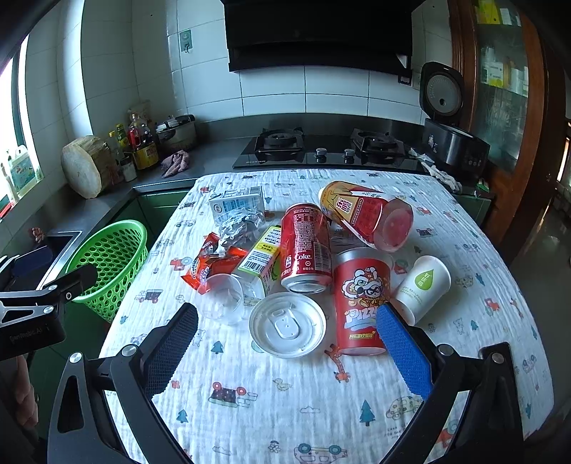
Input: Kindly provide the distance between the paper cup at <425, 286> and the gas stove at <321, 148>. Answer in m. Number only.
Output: 0.654
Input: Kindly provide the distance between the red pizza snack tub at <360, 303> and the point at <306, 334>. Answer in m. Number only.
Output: 0.083
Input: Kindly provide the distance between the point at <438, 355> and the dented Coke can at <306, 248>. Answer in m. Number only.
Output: 0.202
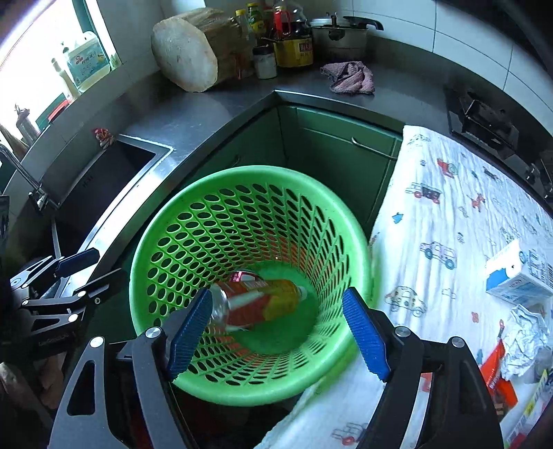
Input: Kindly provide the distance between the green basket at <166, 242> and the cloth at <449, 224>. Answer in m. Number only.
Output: 0.368
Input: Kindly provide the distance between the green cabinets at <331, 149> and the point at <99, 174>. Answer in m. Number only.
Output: 0.710
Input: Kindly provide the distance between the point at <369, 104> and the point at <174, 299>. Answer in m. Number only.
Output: 0.526
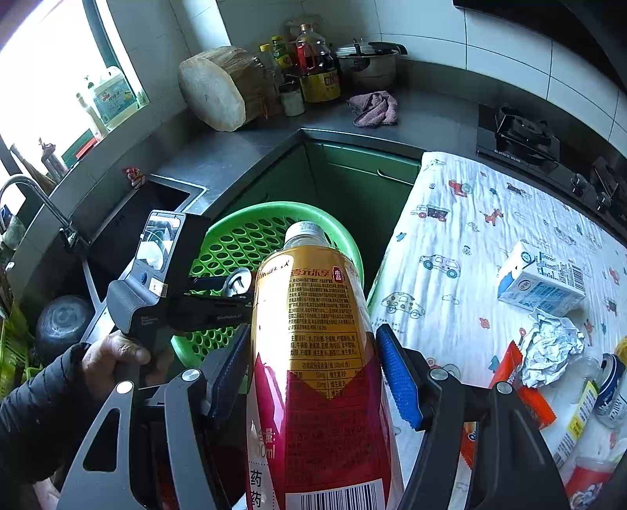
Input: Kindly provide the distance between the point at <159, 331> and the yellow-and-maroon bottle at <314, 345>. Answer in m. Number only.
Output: 0.153
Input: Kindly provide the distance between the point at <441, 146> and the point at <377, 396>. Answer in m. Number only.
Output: 0.521
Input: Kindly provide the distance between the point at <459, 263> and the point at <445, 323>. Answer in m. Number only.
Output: 0.080
